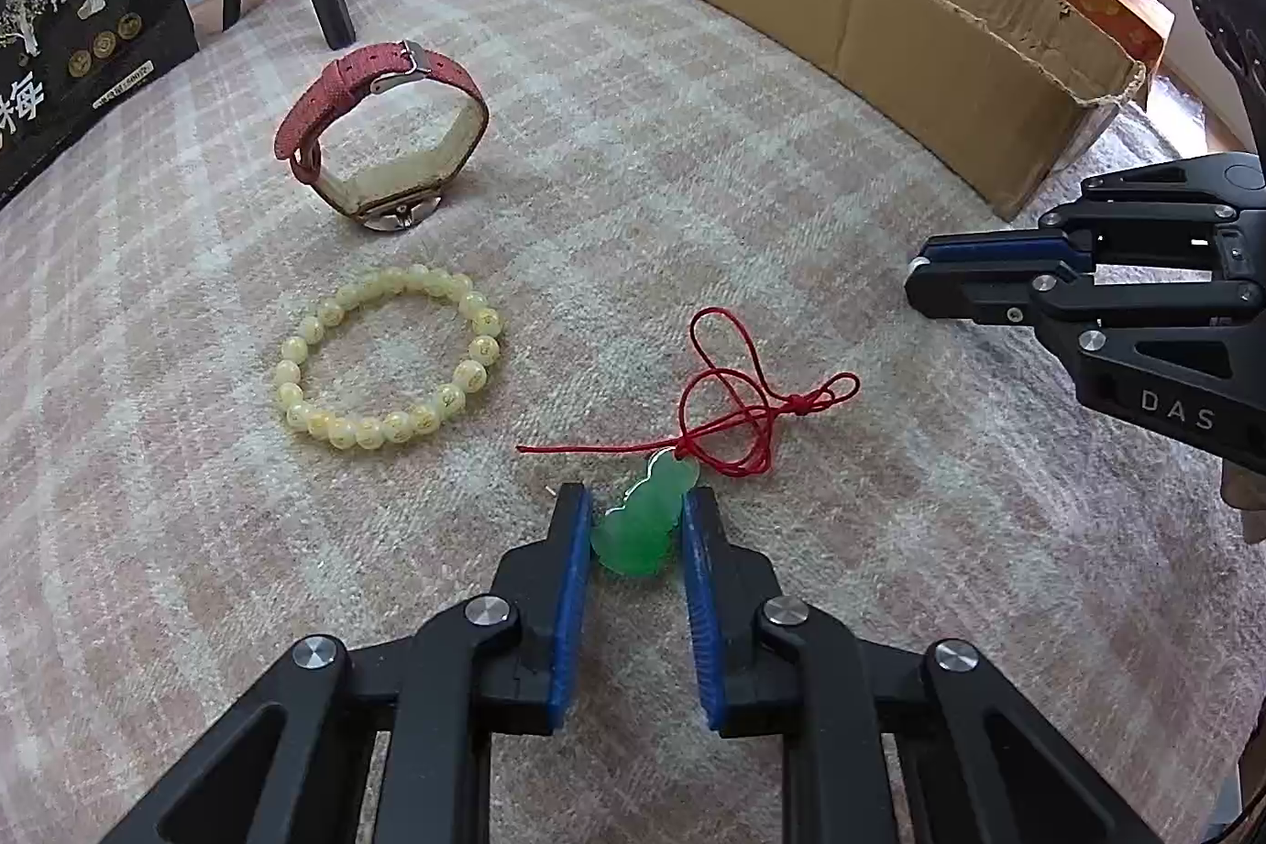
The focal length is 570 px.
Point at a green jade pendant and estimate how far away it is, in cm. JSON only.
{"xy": [635, 532], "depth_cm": 11.3}
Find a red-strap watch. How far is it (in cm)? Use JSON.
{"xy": [396, 193], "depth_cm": 15.7}
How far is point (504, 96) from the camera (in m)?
0.193
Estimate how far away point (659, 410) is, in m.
0.133
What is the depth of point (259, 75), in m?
0.207
